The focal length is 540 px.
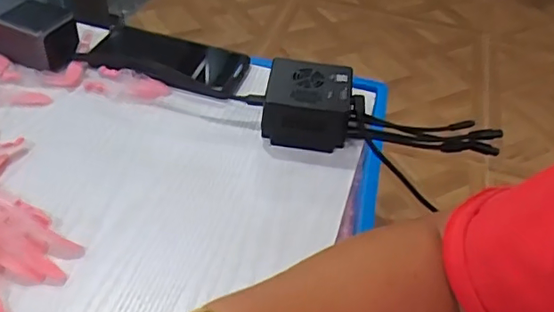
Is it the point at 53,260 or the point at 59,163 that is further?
the point at 59,163

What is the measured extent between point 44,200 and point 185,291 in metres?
0.146

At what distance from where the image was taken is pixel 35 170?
17.92 inches

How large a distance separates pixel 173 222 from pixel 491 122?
1478 millimetres

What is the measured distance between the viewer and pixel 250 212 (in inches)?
17.49

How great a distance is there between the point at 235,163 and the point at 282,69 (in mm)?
97

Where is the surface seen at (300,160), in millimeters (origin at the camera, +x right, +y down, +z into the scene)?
(21, 4, 491)

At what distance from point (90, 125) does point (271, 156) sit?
17.2 cm

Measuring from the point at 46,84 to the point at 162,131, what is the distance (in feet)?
0.436

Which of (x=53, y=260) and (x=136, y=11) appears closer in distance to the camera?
(x=53, y=260)

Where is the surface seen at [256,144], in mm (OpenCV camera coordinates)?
(-18, -10, 500)

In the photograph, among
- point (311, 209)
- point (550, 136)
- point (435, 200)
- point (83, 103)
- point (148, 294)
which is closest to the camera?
point (148, 294)

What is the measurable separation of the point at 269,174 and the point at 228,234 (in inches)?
3.03

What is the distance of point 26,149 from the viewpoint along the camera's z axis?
472 mm

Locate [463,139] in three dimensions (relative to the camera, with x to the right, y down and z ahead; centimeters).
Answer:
(18.8, -1.7, 54.7)

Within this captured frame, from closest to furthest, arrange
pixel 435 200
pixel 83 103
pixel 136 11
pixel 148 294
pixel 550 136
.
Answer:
pixel 148 294, pixel 83 103, pixel 435 200, pixel 550 136, pixel 136 11

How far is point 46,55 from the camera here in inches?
21.17

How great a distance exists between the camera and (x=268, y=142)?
50.3cm

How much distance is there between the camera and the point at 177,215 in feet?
1.419

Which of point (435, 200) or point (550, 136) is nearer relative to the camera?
point (435, 200)

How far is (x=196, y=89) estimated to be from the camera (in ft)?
1.798

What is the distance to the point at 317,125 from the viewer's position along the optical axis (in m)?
0.483

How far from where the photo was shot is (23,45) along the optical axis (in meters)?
0.542
